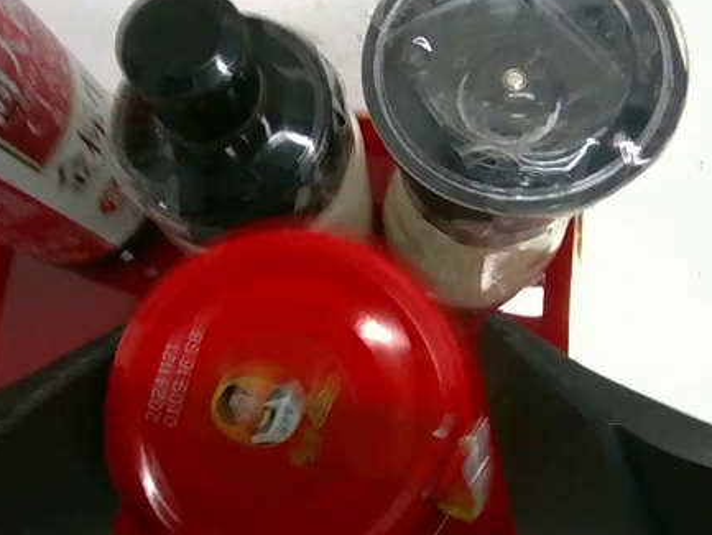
Operator: I need the actual distance from the point at column 456, row 407 to the point at column 574, row 400, not the on-screen one. (Unit: millimetres)
Robot: 21
Operator: Between the point at column 426, row 211 and the point at column 467, row 415, which is nearer the lens?
Robot: point at column 467, row 415
Operator: Compute the depth of the point at column 574, row 400 in camera coordinates. (Unit: millimetres)
Robot: 96
Operator: Need to know the nearer one: the point at column 300, row 165 or the point at column 456, row 407.
Robot: point at column 456, row 407
Operator: camera to the point at column 577, row 527 distance pls
(Unit: millimetres)
Robot: 95
Operator: What distance separates the point at column 495, row 269 from the camera? (Unit: millimetres)
Robot: 193
